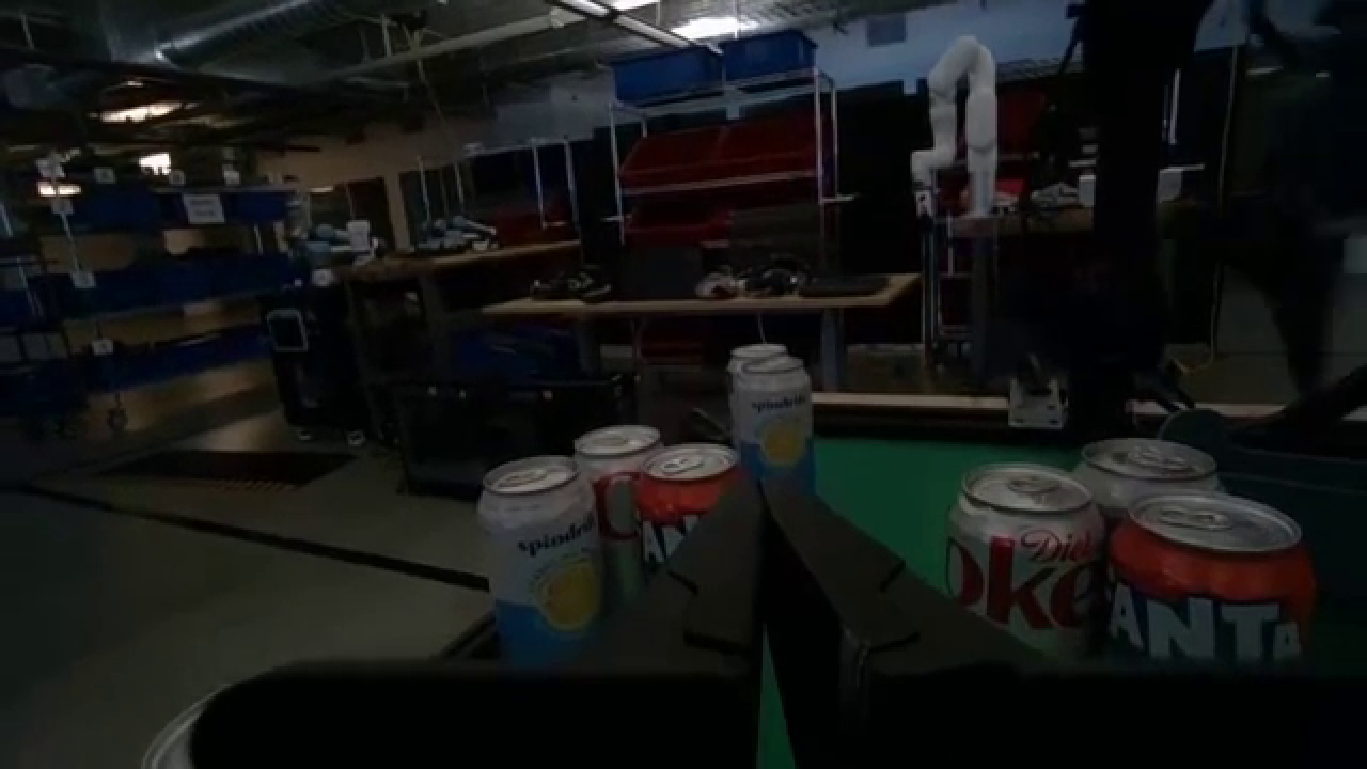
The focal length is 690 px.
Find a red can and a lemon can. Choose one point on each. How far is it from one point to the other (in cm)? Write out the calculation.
Red can: at (690, 473), depth ~ 37.4 cm
Lemon can: at (539, 520), depth ~ 35.9 cm
Gap across the image ~ 8.2 cm
Depth gap = 37.4 - 35.9 = 1.5 cm
Total distance = sqrt(gap across the image**2 + depth gap**2) = sqrt(8.2**2 + 1.5**2) = 8.3 cm
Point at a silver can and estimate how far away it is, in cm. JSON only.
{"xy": [1133, 468], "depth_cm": 31.5}
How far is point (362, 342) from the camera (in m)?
3.722
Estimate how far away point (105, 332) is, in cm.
408.5
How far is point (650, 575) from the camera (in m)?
0.392
